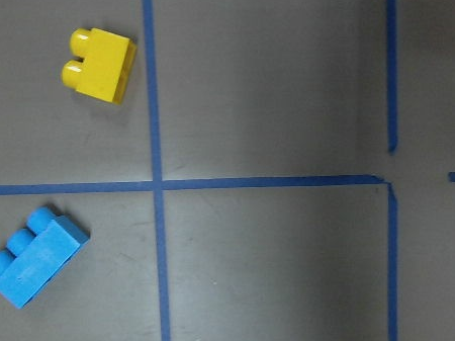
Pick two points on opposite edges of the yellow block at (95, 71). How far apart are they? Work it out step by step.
True span ≈ 6.1 cm
Edges: (89, 95), (107, 32)
Span in the image = √((107 − 89)² + (95 − 32)²) = 66 px
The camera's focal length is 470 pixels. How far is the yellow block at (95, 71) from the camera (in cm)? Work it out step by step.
Depth = focal length × true span / span in the image = 470 × 6.1 / 66 = 43.4 cm
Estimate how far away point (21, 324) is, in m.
0.51
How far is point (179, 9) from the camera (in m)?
0.47
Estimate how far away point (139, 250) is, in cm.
49.2
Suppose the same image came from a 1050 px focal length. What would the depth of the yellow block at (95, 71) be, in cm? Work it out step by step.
Depth = focal length × true span / span in the image = 1050 × 6.1 / 66 = 97.0 cm
